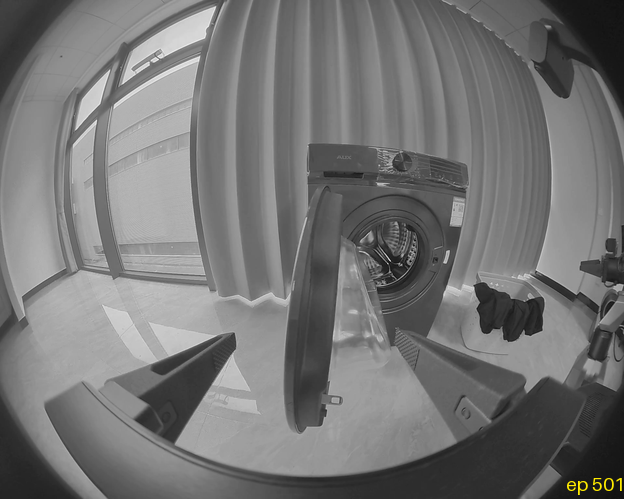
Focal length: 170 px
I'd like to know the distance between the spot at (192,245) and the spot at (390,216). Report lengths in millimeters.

About 1468 mm

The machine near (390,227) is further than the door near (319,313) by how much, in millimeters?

About 671 mm

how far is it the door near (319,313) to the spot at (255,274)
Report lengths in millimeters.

About 949 mm

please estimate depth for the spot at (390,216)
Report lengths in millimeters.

About 515 mm

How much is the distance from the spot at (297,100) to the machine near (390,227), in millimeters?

About 840 mm

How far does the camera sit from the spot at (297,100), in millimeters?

About 720 mm

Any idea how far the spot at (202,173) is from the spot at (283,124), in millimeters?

About 524 mm

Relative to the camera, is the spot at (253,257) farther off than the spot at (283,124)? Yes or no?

Yes

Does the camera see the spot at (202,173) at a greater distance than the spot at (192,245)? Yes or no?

No

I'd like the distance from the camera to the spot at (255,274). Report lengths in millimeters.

About 1021 mm

